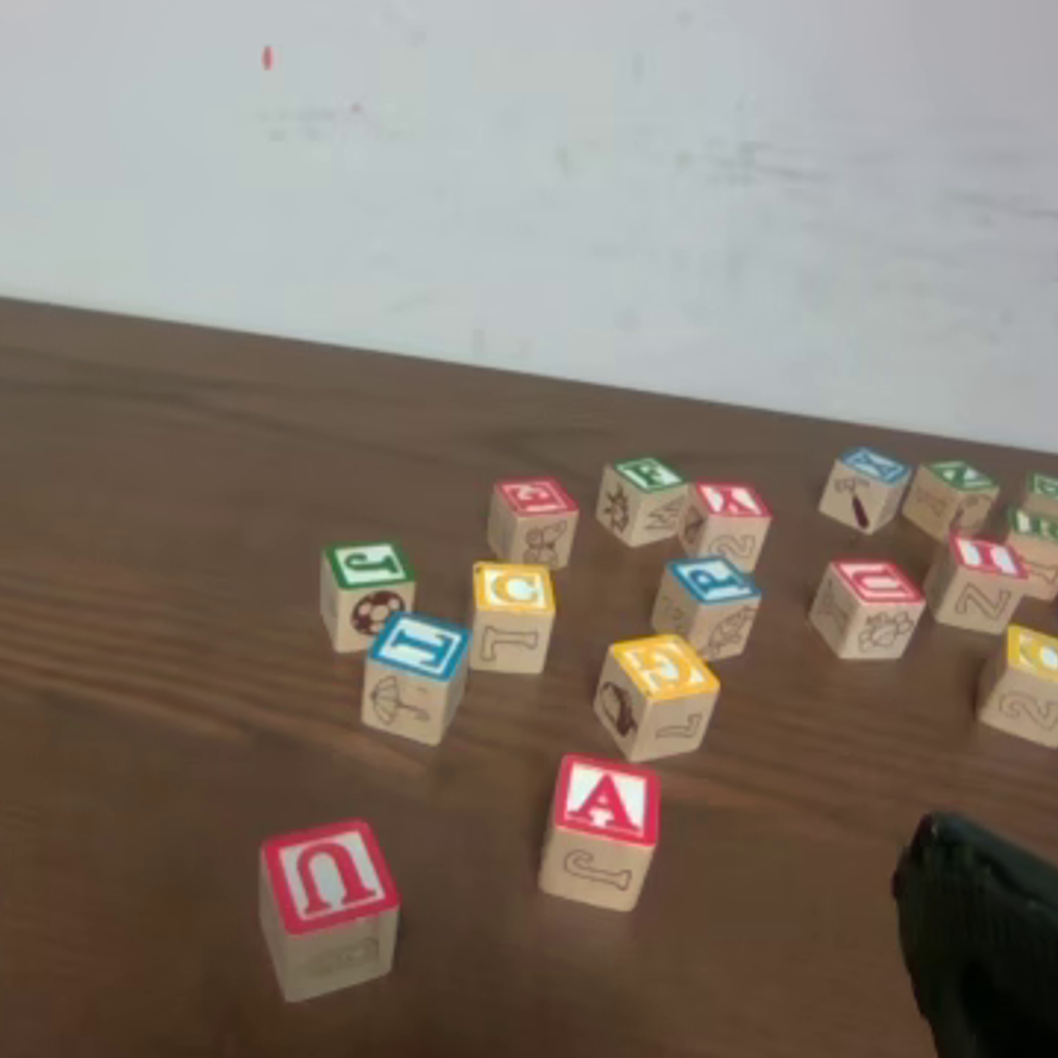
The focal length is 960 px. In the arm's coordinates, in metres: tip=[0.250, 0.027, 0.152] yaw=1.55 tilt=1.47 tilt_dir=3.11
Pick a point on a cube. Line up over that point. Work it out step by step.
Cube: pixel (324, 883)
Where the gripper would land: below the image
Error right in the image ≈ -0.013 m
Error up in the image ≈ 0.099 m
Image right, in the arm's axes = (cos(yaw), sin(yaw)) = (cos(1.55), sin(1.55)) = (0.021, 1.000)
Image up, in the arm's axes = (-sin(yaw), cos(yaw)) = (-1.000, 0.021)
Move = error right × image right + error up × image up = -0.013 × (0.021, 1.000) + 0.099 × (-1.000, 0.021) = (-0.099, -0.011) m
Target = tip + move = (0.250, 0.027) + (-0.099, -0.011) = (0.151, 0.016) m
Distance to move = √((-0.099)² + (-0.011)²) = 0.100 m
Lined up to begin with (within 0.02 m)? 0.100 ≥ 0.02, so no
